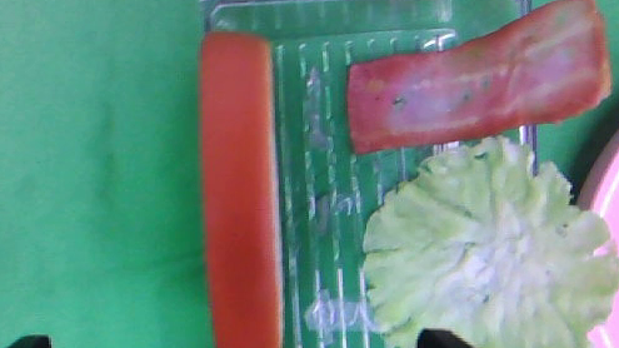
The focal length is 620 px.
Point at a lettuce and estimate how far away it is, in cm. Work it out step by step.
Location: (480, 248)
Edge pixels: (369, 221), (613, 295)
Span in the image = √((613 − 369)² + (295 − 221)²) = 255 px
Actual span ≈ 10.4 cm
Distance from the camera = focal length × actual span ÷ span in the image = 620 × 10.4 ÷ 255 = 25.3 cm
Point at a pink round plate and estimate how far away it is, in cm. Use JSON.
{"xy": [608, 190], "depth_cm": 27.8}
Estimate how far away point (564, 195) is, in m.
0.240
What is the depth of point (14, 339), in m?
0.286
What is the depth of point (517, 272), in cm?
26.4
